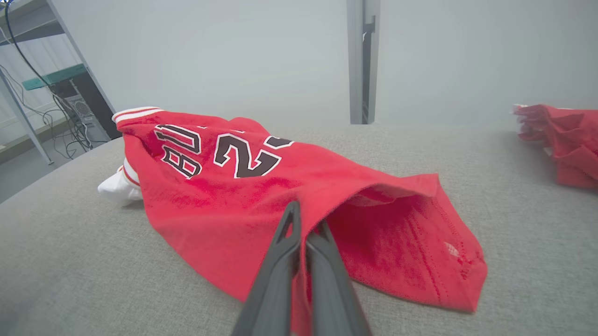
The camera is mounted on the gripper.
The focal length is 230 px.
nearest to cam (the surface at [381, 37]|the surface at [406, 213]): surface at [406, 213]
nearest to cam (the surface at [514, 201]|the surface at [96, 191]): surface at [514, 201]
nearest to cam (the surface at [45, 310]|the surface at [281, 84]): surface at [45, 310]
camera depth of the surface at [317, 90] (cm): 66.0
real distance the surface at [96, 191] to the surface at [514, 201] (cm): 49.9
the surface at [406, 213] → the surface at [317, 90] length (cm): 55.9
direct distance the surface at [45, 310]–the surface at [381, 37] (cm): 72.0
